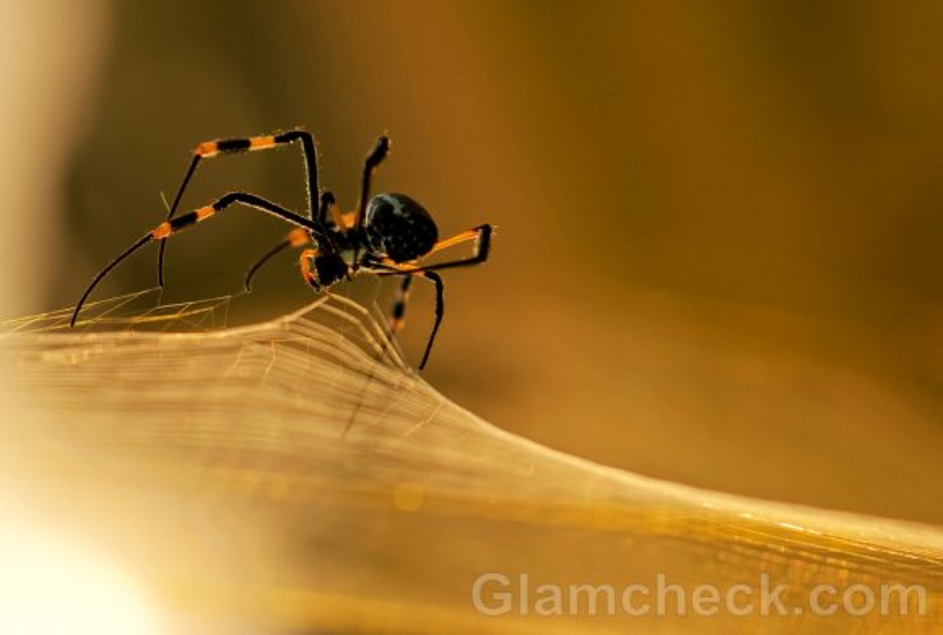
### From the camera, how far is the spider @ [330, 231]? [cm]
about 18.4 cm

